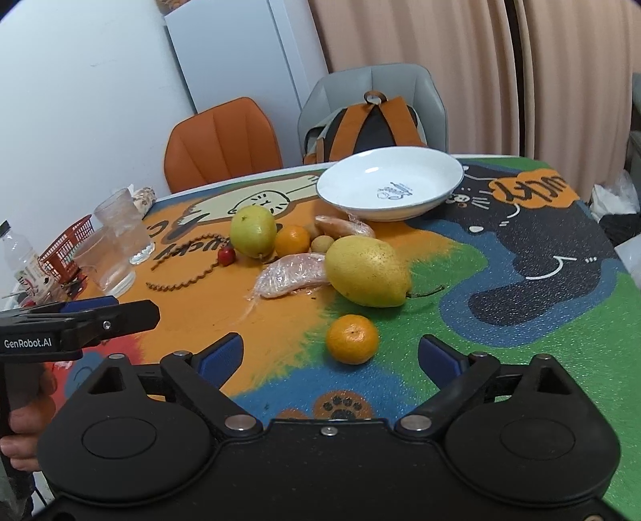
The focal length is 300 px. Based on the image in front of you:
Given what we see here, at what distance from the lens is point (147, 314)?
0.507ft

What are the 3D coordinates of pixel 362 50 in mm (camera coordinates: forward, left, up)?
(1212, -167, 1071)

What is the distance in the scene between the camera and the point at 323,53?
124.8cm

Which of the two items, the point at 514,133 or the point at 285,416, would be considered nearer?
the point at 285,416

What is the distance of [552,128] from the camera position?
3.706ft

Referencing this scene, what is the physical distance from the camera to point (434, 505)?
3.4cm

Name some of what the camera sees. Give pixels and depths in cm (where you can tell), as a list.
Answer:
- empty white plate (391, 188): 41.8 cm
- mandarin (293, 241): 32.7 cm
- small brown fruit (323, 243)
- bottle (20, 257)
- small red fruit (226, 255): 37.0 cm
- red basket (66, 249)

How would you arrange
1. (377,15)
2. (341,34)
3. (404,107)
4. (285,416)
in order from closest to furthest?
(285,416) < (404,107) < (377,15) < (341,34)

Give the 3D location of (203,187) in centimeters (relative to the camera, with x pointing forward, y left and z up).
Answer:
(67.2, 31.0, 18.8)

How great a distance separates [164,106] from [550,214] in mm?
1314

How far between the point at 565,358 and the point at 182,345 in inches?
14.26

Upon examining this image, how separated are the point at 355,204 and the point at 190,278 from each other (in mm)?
245

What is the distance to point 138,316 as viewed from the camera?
0.15 meters

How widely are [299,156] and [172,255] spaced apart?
862 millimetres

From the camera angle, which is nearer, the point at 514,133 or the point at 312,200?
the point at 312,200

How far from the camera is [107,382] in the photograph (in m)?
0.07

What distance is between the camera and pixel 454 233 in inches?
12.64

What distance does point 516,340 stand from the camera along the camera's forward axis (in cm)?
20.1
